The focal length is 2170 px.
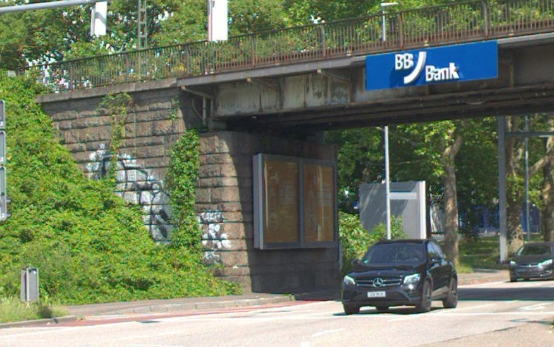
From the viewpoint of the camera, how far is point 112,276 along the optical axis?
59.2 meters

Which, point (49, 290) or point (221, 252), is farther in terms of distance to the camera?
point (221, 252)

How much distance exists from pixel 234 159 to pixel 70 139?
663 cm

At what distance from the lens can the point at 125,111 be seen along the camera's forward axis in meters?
67.3

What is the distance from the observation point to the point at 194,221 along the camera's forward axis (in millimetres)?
63747

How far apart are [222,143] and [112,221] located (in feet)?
13.3

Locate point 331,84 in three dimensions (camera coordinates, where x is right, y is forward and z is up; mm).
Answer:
(1506, 60697, 2465)

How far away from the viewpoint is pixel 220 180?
63.7 meters

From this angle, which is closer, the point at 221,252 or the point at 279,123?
the point at 221,252

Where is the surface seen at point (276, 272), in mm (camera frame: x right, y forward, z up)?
(-30, 64492, -2934)

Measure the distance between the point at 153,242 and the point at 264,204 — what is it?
3.43 metres

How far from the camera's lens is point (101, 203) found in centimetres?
6523

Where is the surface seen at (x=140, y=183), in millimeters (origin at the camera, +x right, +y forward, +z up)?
(-4182, 66149, -296)

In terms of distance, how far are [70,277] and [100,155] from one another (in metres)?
9.99

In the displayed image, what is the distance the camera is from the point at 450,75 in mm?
54602

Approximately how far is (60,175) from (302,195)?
7.36m

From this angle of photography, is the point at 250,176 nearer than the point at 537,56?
No

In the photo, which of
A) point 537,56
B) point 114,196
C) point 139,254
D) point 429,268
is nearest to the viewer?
point 429,268

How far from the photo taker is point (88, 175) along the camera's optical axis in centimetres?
6675

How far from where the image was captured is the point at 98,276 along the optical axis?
5922cm

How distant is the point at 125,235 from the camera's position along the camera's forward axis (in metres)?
63.6

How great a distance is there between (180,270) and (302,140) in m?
8.22

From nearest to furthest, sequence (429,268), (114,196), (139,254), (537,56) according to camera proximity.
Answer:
1. (429,268)
2. (537,56)
3. (139,254)
4. (114,196)
